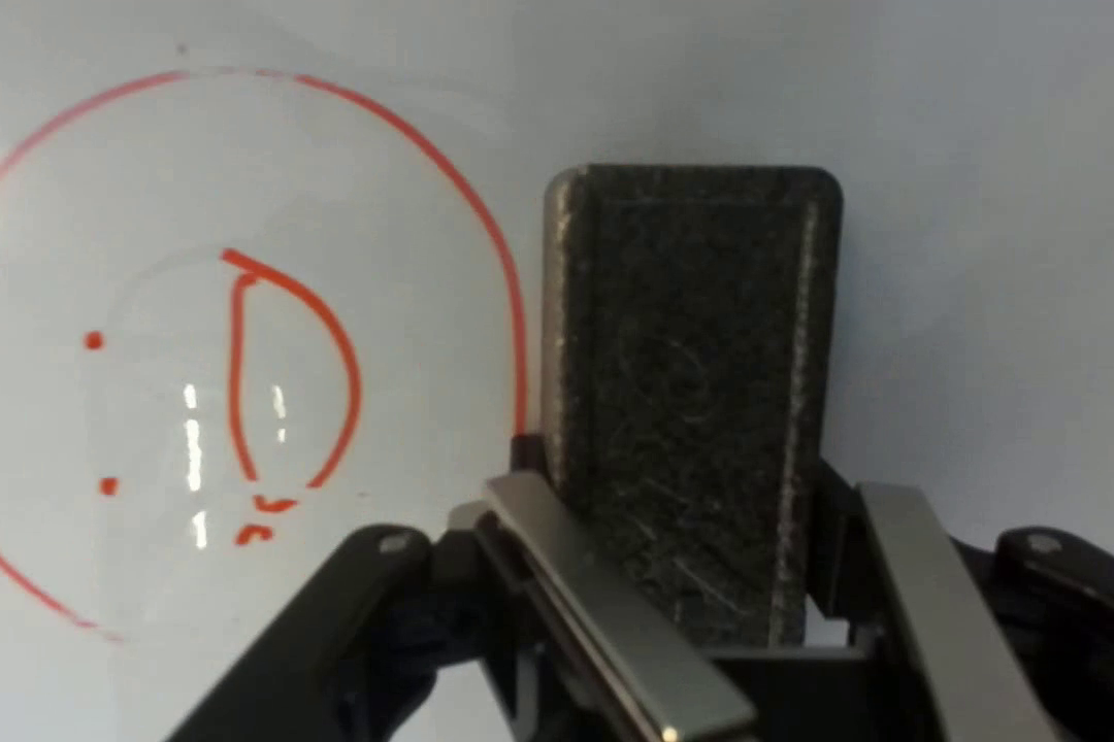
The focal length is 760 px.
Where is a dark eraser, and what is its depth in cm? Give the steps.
Position in the image: (691, 248)
Edge pixels: (542, 401), (822, 407)
Apparent size = √((822 - 542)² + (407 - 401)²) = 280 px
Physical size ≈ 5.0 cm
Distance from the camera = focal length × physical size / apparent size = 760 × 5.0 / 280 = 13.6 cm
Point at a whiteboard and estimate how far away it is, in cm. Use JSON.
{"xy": [201, 194], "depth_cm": 14.9}
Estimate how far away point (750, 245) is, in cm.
12.8
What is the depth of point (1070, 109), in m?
0.168
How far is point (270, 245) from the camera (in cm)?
15.2
